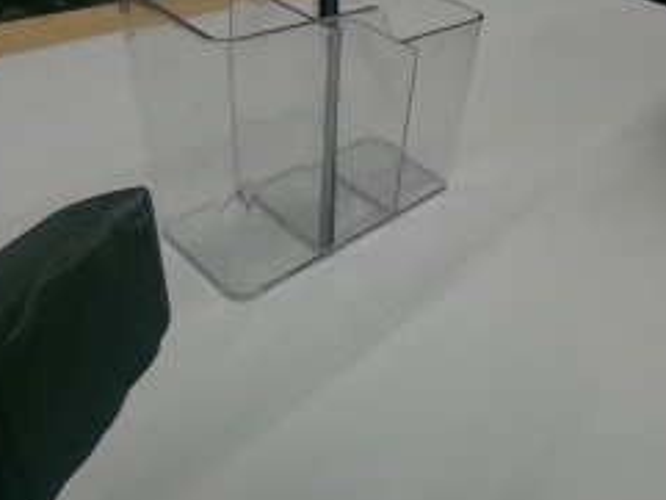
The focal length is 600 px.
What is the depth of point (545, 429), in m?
0.198
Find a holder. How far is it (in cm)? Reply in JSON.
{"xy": [302, 106], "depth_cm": 19.5}
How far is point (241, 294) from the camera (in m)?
0.225
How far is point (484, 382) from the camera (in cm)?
21.0
